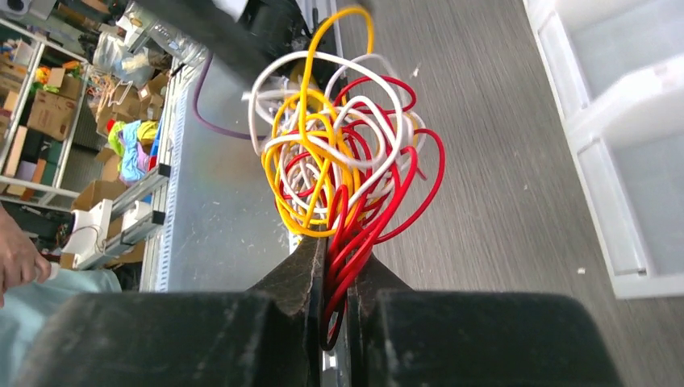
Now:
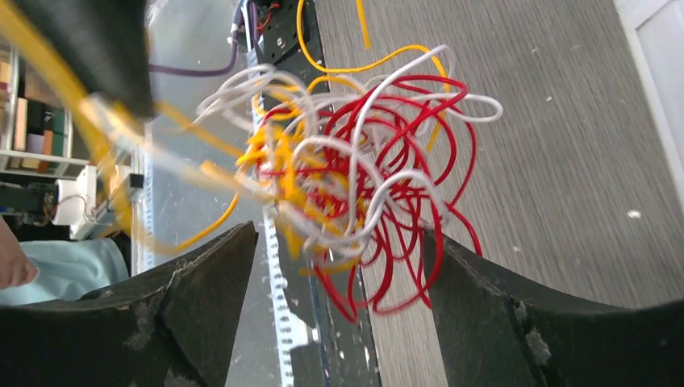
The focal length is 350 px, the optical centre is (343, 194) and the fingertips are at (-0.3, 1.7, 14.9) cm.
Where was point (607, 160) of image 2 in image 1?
[563, 232]
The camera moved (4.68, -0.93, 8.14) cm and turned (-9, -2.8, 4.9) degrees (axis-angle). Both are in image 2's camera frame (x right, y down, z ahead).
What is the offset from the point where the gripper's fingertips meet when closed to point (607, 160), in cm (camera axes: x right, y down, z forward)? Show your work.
In image 1: (563, 232)
Lens distortion: small
Without the rotation = (563, 232) rotated by (9, 2.8, -4.9) degrees = (588, 157)
Parallax in x = 588 − 607 = -19 px
Pixels from centre = 588 − 343 = 245 px
Depth = (focal length × move right − pixels from centre × move ahead) / parallax = (350 × 4.68 − 245 × 8.14) / (-19) = (1638 − 1994.3) / (-19) = -356.3 / (-19) = 18.8 cm
Right of the camera ≈ 14.4 cm
Down from the camera ≈ -1.8 cm
Offset = (right, down, depth) − fingertips = (14.4, -1.8, 18.8) − (-0.3, 1.7, 14.9) = (14.7, -3.5, 3.9) cm
Between the fingers? no
